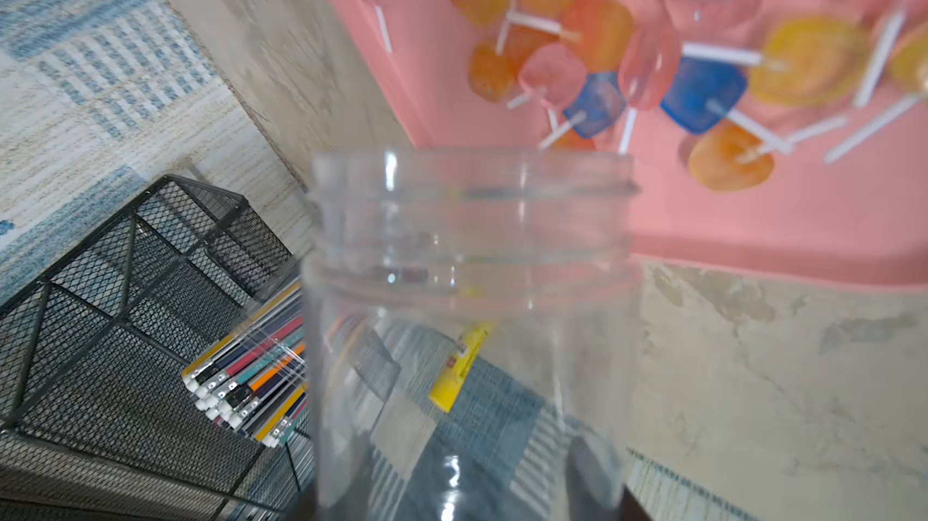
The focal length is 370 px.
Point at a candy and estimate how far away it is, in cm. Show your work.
Position in the image: (694, 93)
Edge pixels: (673, 81), (732, 108)
Span in the image = √((732 - 673)² + (108 - 81)²) = 65 px
Physical span ≈ 1.9 cm
Distance from the camera = focal length × physical span / span in the image = 370 × 1.9 / 65 = 10.8 cm
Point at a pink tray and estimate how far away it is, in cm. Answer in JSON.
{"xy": [758, 228], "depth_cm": 13.9}
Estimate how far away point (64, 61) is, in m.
0.278
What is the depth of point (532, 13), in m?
0.127
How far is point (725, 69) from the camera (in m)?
0.107
